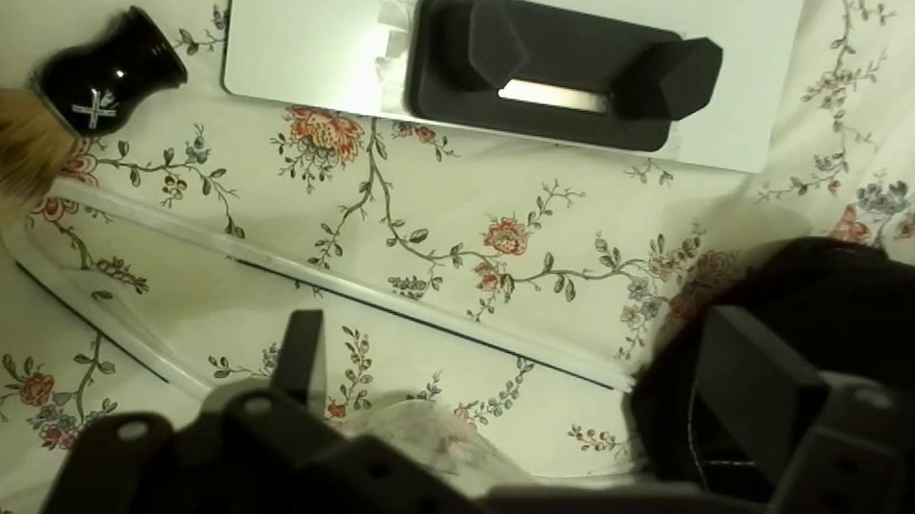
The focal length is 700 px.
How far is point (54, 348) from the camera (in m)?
0.319
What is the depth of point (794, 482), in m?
0.089
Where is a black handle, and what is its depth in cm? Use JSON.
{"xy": [583, 54], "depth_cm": 35.3}
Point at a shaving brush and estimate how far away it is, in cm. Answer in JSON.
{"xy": [47, 116], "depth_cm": 27.8}
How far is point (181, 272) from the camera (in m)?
0.331
